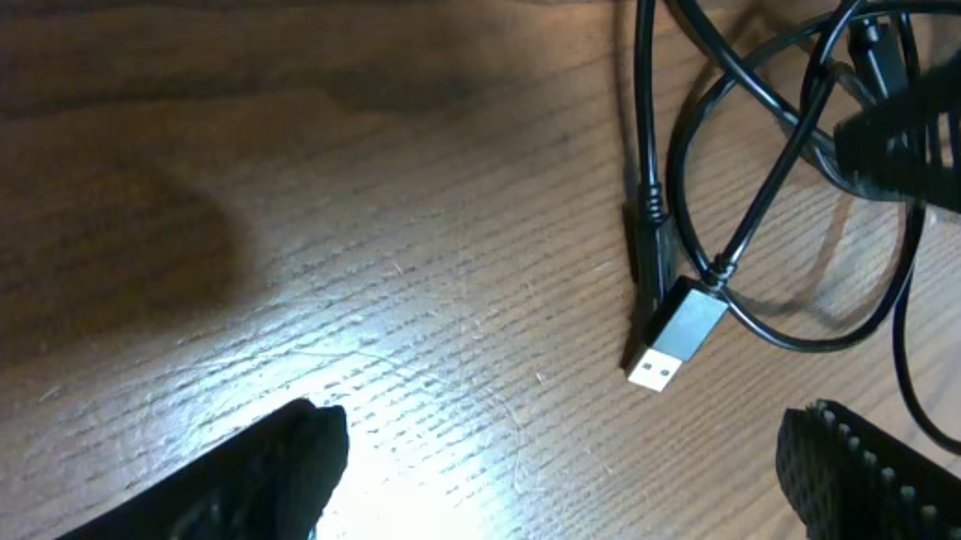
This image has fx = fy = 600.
Q1. How far are the pincers' tips from the plug at pixel <693, 311> (mm)? Just the number.
A1. 79

